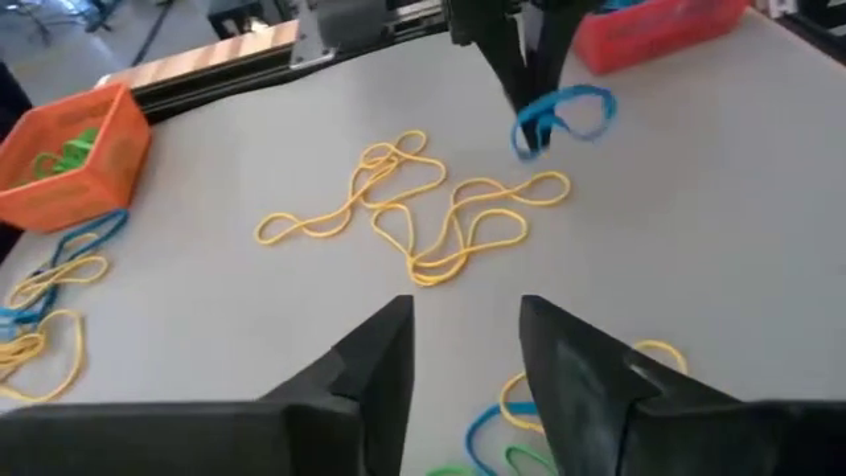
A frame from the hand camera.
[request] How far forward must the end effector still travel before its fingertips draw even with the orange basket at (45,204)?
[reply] 260 millimeters
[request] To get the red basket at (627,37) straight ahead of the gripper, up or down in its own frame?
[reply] up
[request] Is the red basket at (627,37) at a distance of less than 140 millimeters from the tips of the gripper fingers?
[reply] no
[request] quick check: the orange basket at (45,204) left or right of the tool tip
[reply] left
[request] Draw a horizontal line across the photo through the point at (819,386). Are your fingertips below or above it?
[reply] above
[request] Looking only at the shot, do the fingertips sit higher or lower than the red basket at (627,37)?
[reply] lower
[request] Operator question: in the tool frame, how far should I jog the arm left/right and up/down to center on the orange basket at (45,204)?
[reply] left 344 millimeters, down 39 millimeters
